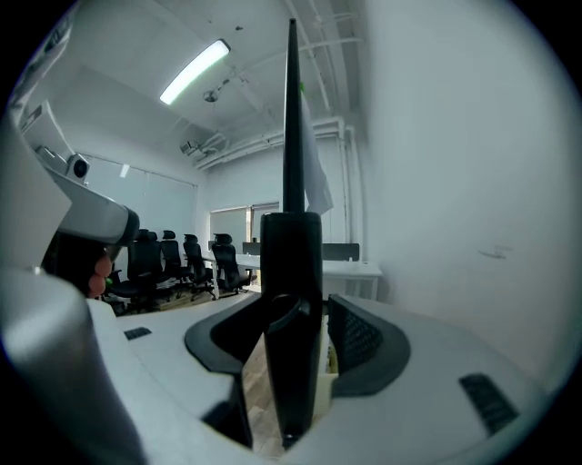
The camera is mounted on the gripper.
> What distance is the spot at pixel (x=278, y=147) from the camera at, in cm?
Approximately 236 cm.
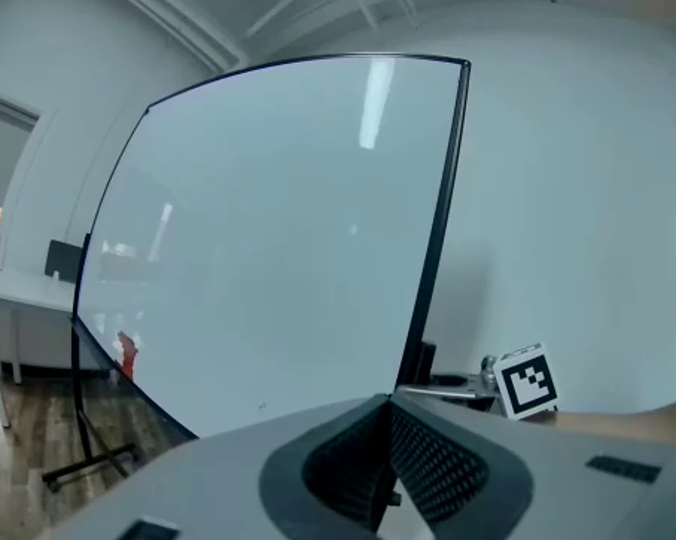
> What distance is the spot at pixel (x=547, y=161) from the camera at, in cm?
Approximately 53 cm.
